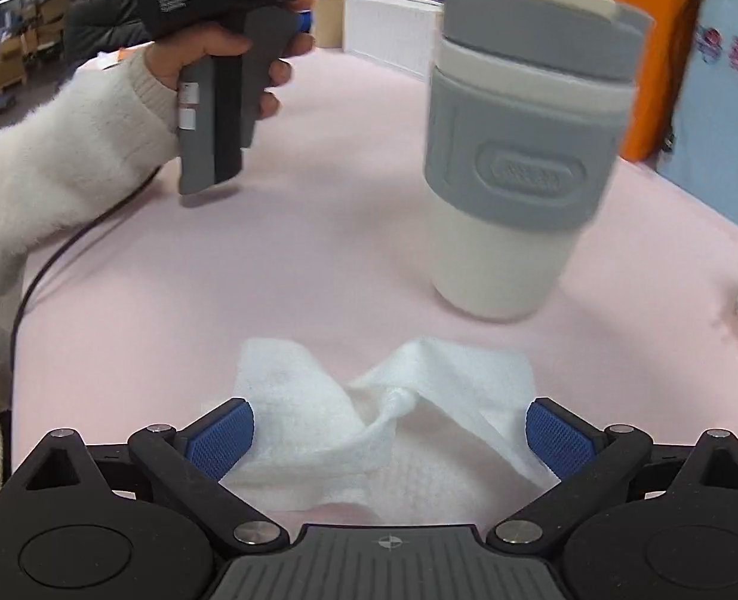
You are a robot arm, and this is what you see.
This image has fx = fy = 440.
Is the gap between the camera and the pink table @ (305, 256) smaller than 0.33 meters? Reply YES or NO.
YES
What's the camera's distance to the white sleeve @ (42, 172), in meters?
0.226 meters
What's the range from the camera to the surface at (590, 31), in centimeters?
10.6 centimeters
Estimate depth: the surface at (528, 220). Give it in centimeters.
16.0 centimeters
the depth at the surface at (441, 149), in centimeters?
16.1 centimeters
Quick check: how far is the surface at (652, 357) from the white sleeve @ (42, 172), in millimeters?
376 millimeters
